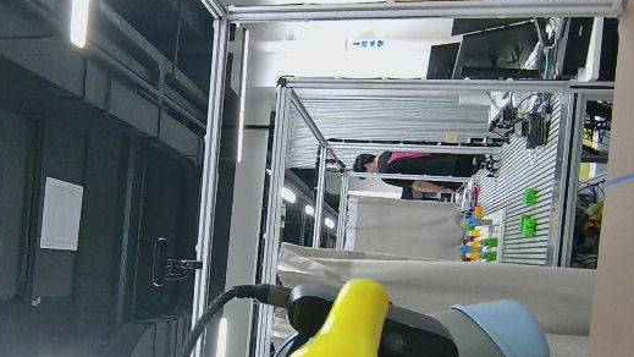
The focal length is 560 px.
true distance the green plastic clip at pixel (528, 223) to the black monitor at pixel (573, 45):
24 in
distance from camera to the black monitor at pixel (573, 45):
71 in
